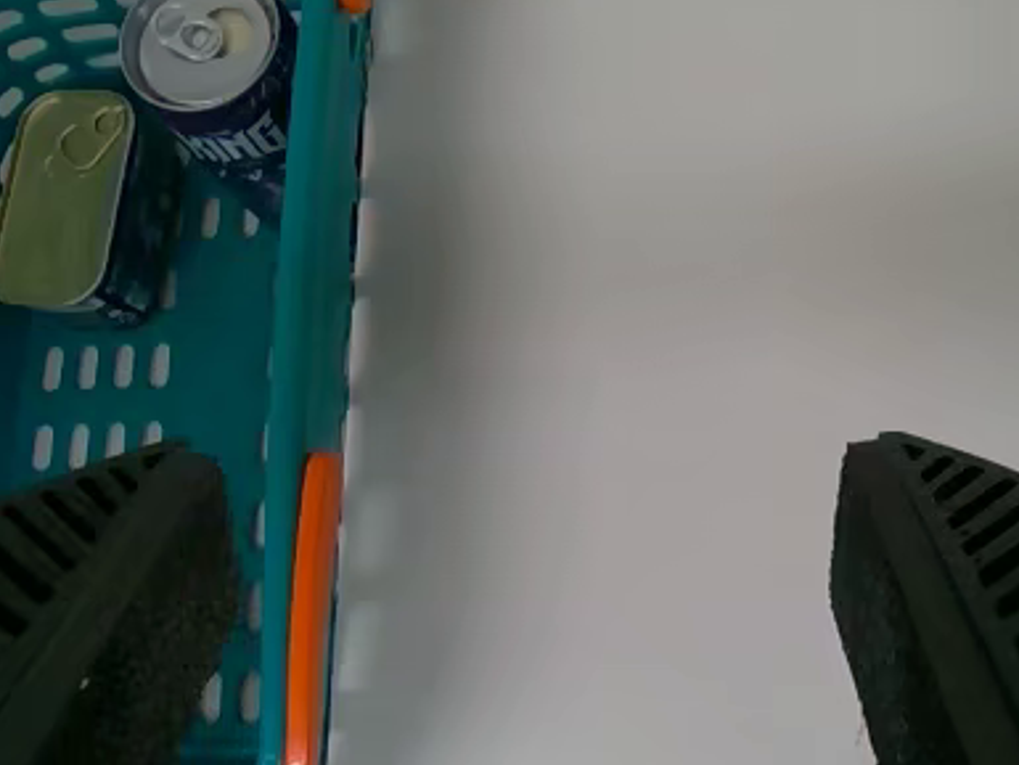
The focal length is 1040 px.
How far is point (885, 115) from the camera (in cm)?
32.1
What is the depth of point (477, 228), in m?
0.325
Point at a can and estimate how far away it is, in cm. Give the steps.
Pixel: (88, 210)
Endpoints: (68, 310), (111, 94)
Size in pixels = sqrt((111 - 68)^2 + (310 - 94)^2) = 220 px
Real size: about 10.0 cm
Distance from the camera = focal length * real size / size in pixels = 1040 * 10.0 / 220 = 47.3 cm
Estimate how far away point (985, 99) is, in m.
0.319
